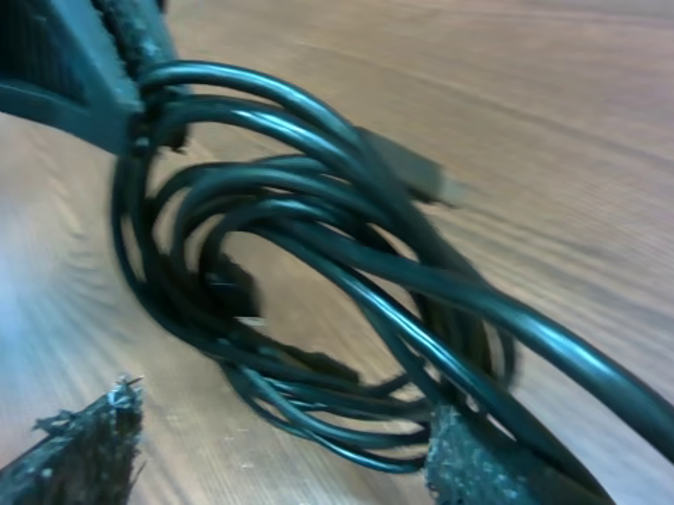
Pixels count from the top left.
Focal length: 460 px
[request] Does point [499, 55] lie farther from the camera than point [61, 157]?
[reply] No.
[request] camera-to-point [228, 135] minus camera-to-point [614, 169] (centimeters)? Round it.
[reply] About 17 centimeters.
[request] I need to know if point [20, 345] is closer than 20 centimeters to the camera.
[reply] No.
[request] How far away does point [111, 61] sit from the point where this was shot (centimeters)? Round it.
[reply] About 10 centimeters.
